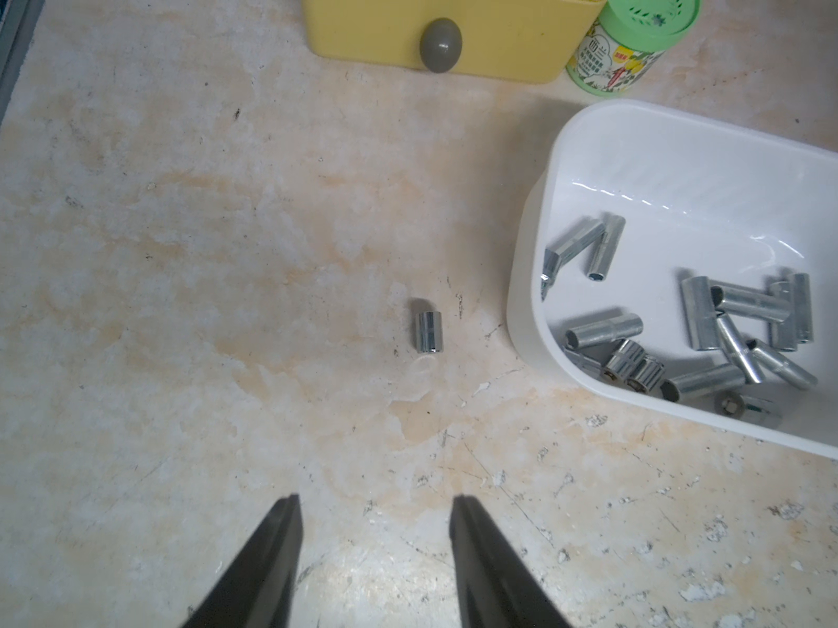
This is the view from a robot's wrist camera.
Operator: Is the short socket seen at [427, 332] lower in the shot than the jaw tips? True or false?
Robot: False.
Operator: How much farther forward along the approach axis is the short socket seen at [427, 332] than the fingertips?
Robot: About 13.8 cm along the axis.
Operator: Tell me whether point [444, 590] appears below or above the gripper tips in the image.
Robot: In the image, point [444, 590] is below the gripper tips.
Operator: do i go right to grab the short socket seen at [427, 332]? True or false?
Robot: true
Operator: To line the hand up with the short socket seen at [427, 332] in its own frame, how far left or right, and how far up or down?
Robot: The gripper should go 2.8 cm right and 2.5 cm down.
